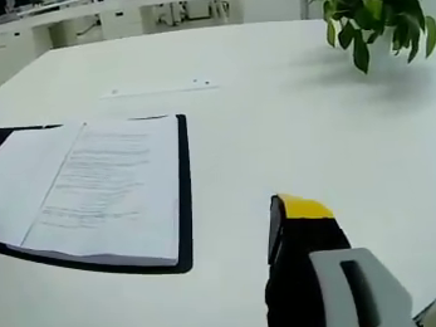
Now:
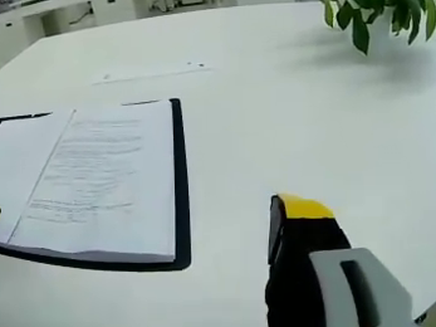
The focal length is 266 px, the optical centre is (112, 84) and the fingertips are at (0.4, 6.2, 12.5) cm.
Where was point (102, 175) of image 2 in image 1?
[111, 185]
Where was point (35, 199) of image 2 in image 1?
[47, 206]
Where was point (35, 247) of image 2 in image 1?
[46, 250]
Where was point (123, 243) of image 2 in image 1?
[130, 247]
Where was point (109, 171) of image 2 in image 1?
[118, 182]
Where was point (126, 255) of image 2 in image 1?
[132, 259]
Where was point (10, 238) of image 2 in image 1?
[23, 242]
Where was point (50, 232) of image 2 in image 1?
[62, 236]
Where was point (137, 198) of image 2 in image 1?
[144, 207]
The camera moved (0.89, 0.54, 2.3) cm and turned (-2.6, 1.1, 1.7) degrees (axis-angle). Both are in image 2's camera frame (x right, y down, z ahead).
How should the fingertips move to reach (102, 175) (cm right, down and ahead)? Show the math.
Match in image 1: (111, 185)
Lens distortion: small
Corrected for the turn = (111, 185) rotated by (2.6, -1.1, -1.7) degrees = (109, 171)
Disparity in x = 109 - 102 = 7 px, too small to triangulate
Estimated depth ~ 33.1 cm
Right of the camera ~ -1.3 cm
Down from the camera ~ 11.8 cm
Offset = (right, down, depth) - fingertips = (-1.3, 11.8, 33.1) - (0.4, 6.2, 12.5) = (-1.7, 5.6, 20.6) cm
If I closed now, would that point be between the fingertips? no
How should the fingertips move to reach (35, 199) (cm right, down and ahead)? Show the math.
Match in image 1: (47, 206)
Lens distortion: too large to triangulate
Estimated depth ~ 31.2 cm
Right of the camera ~ -9.9 cm
Down from the camera ~ 14.9 cm
Offset = (right, down, depth) - fingertips = (-9.9, 14.9, 31.2) - (0.4, 6.2, 12.5) = (-10.3, 8.7, 18.7) cm
If I closed now, would that point be between the fingertips? no
